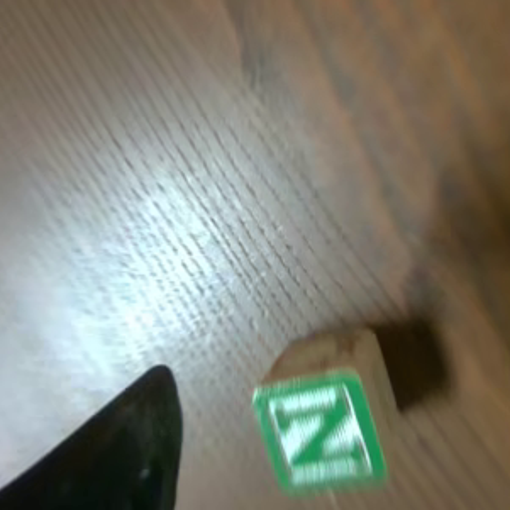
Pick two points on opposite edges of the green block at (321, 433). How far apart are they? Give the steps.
True size ≈ 2.9 cm
Endpoints: (266, 448), (372, 421)
Size in pixels = √((372 - 266)² + (448 - 421)²) = 109 px
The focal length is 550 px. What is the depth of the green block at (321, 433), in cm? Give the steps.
Depth = focal length · true size / size in pixels = 550 · 2.9 / 109 = 14.6 cm
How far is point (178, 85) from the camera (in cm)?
16.4
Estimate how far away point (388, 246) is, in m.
0.159
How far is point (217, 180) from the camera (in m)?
0.166
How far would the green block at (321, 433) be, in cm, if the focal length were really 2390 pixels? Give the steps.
Depth = focal length · true size / size in pixels = 2390 · 2.9 / 109 = 63.6 cm
